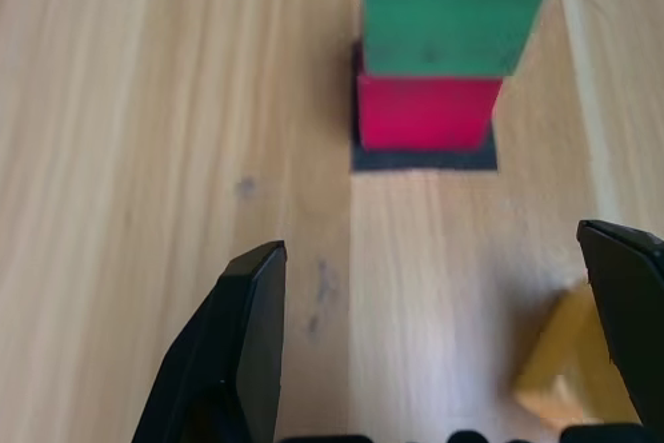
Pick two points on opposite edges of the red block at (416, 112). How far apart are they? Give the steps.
Real size ≈ 4.0 cm
Endpoints: (358, 106), (490, 120)
Size in pixels = √((490 - 358)² + (120 - 106)²) = 133 px
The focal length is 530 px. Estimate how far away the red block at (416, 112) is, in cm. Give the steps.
Distance from the camera = focal length · real size / size in pixels = 530 · 4.0 / 133 = 15.9 cm
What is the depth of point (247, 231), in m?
0.168
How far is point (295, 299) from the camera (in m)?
0.160
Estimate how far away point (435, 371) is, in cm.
15.3
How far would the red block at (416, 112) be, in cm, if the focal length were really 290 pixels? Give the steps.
Distance from the camera = focal length · real size / size in pixels = 290 · 4.0 / 133 = 8.7 cm
